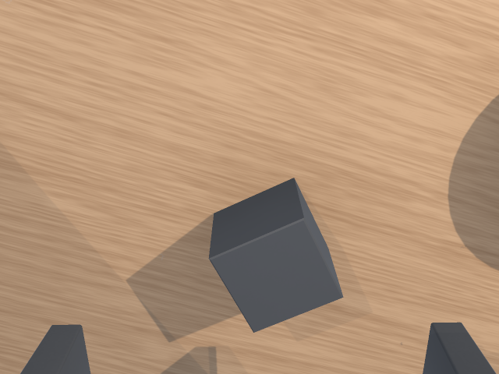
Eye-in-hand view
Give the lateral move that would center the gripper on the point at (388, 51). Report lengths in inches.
Right 1.9 inches.

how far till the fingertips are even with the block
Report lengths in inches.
1.4 inches.

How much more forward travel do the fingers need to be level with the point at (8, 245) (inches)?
2.7 inches.

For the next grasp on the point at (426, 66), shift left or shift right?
Right.

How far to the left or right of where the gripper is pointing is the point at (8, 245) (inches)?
Left 4.1 inches.

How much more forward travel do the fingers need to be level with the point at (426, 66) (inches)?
2.9 inches.

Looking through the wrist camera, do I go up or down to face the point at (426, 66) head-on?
Up.

